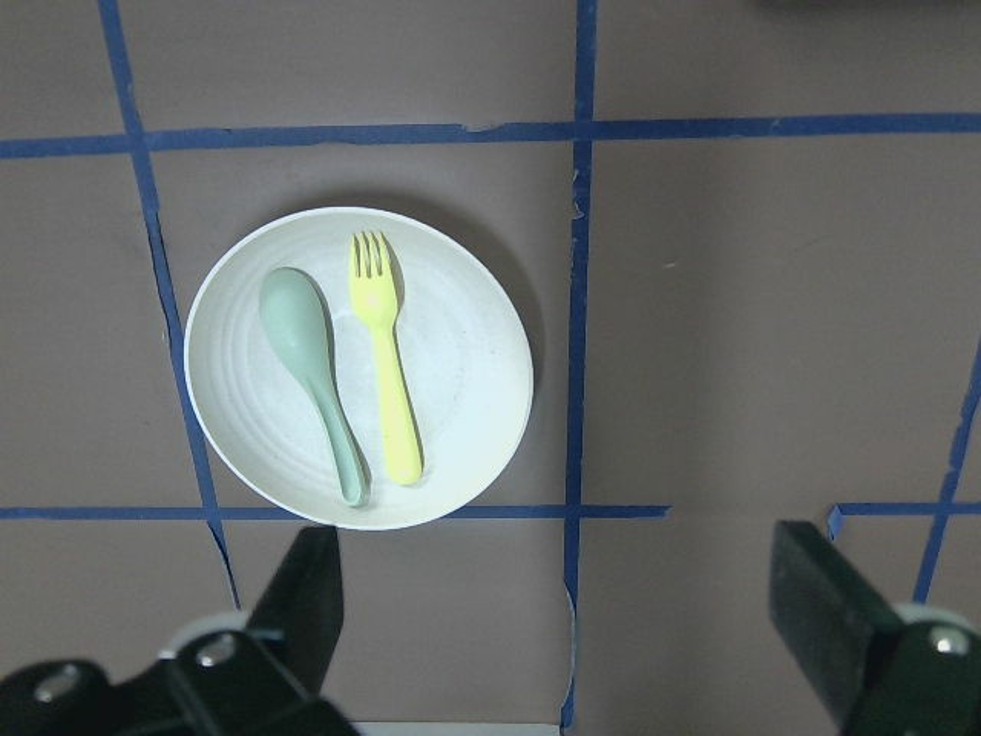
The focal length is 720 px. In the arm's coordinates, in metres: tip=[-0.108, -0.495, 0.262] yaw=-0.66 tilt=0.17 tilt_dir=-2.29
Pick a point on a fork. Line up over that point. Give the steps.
Fork: pixel (370, 279)
Where the gripper would land: (537, 263)
Gap right in the image ~ -0.093 m
Gap up in the image ~ -0.005 m
Image right, in the arm's axes = (cos(yaw), sin(yaw)) = (cos(-0.66), sin(-0.66)) = (0.790, -0.613)
Image up, in the arm's axes = (-sin(yaw), cos(yaw)) = (0.613, 0.790)
Move = gap right * image right + gap up * image up = -0.093 * (0.790, -0.613) + (-0.005) * (0.613, 0.790) = (-0.077, 0.053) m
New position = tip + move = (-0.108, -0.495) + (-0.077, 0.053) = (-0.185, -0.442) m
Distance to move = sqrt((-0.077)**2 + 0.053**2) = 0.093 m
Already lined up (within 0.02 m)? 0.093 >= 0.02, so no
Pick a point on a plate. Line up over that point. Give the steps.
Plate: pixel (465, 351)
Where the gripper would land: (537, 263)
Gap right in the image ~ -0.043 m
Gap up in the image ~ -0.052 m
Image right, in the arm's axes = (cos(yaw), sin(yaw)) = (cos(-0.66), sin(-0.66)) = (0.790, -0.613)
Image up, in the arm's axes = (-sin(yaw), cos(yaw)) = (0.613, 0.790)
Move = gap right * image right + gap up * image up = -0.043 * (0.790, -0.613) + (-0.052) * (0.613, 0.790) = (-0.066, -0.015) m
New position = tip + move = (-0.108, -0.495) + (-0.066, -0.015) = (-0.174, -0.510) m
Distance to move = sqrt((-0.066)**2 + (-0.015)**2) = 0.068 m
Already lined up (within 0.02 m)? 0.068 >= 0.02, so no
